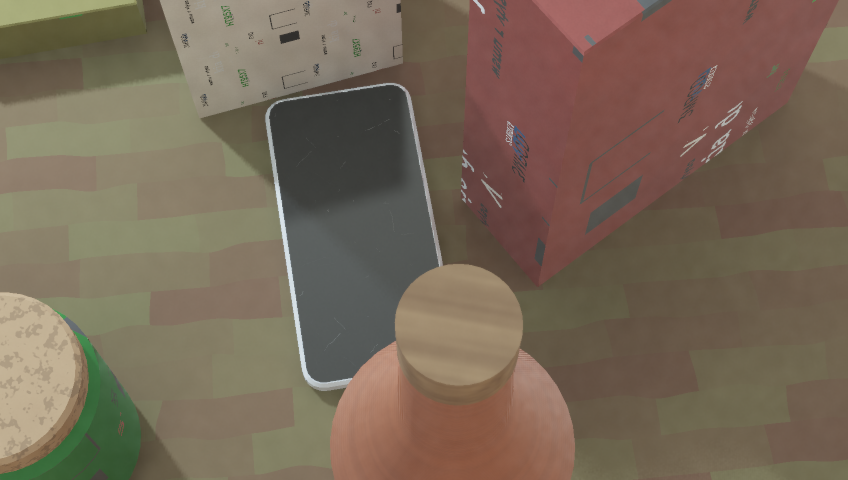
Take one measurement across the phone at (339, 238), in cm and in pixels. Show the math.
True size ≈ 7.1 cm
Endpoints: (284, 247), (434, 225)
Apparent size = √((434 - 284)² + (247 - 225)²) = 152 px
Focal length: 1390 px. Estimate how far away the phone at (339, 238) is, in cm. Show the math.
Depth = focal length · true size / apparent size = 1390 · 7.1 / 152 = 64.9 cm
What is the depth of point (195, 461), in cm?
61.9
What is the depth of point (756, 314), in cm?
64.4
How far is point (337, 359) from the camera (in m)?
0.63
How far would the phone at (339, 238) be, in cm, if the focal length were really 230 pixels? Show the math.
Depth = focal length · true size / apparent size = 230 · 7.1 / 152 = 10.7 cm
